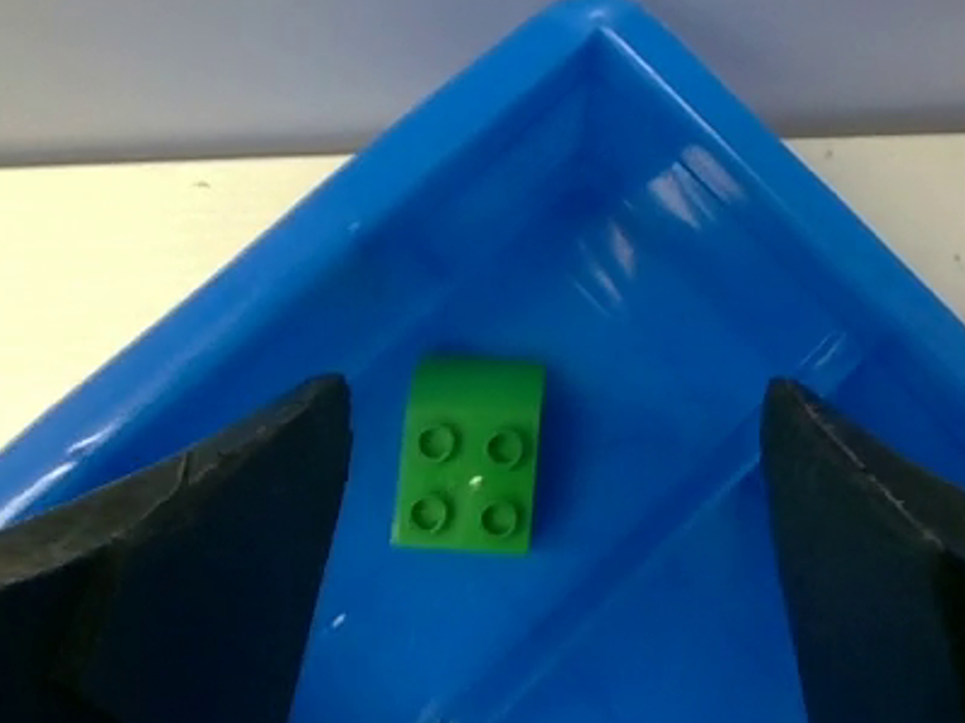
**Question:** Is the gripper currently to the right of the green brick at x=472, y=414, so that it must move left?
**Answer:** yes

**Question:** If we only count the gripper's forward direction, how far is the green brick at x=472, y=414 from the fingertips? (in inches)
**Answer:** 1.5 inches

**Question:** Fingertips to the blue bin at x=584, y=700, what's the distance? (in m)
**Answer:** 0.116 metres

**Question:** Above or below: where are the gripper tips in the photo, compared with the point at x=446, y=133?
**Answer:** below

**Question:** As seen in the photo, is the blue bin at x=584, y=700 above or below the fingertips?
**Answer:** below

